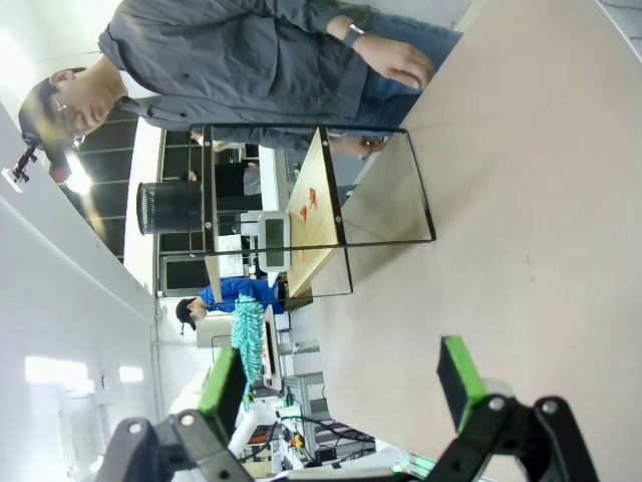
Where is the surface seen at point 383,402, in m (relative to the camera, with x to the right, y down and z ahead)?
(0.137, 0.342, 0.741)

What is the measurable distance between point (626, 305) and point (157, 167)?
16.054 feet

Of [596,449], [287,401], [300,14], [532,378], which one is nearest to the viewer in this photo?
[596,449]

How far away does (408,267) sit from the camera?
0.628 m

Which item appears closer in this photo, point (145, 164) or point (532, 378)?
point (532, 378)

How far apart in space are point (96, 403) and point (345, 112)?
351.7 centimetres

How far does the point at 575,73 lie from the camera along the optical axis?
259mm

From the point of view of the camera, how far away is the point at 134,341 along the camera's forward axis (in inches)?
167.63

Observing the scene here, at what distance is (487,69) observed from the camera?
0.383m

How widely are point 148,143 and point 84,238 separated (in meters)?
1.784

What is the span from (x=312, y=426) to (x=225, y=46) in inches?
87.41

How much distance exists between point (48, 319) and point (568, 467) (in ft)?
10.386

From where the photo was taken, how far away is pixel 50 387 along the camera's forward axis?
2.054 m

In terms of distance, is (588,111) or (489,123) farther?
(489,123)

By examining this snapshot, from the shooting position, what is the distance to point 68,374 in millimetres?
2393

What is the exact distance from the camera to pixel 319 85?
0.659m

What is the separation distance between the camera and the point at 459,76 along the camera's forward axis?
0.438 m

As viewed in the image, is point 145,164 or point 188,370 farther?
point 188,370

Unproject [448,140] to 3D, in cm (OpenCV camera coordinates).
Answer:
(18.4, -15.6, 48.4)

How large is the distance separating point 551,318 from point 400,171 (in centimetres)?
38.8

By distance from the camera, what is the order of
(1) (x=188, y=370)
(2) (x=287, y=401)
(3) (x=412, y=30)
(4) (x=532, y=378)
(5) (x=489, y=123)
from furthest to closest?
1. (1) (x=188, y=370)
2. (2) (x=287, y=401)
3. (3) (x=412, y=30)
4. (5) (x=489, y=123)
5. (4) (x=532, y=378)

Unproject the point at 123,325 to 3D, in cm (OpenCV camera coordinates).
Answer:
(-248.0, 97.6, 397.0)

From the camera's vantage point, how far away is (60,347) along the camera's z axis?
7.741 feet
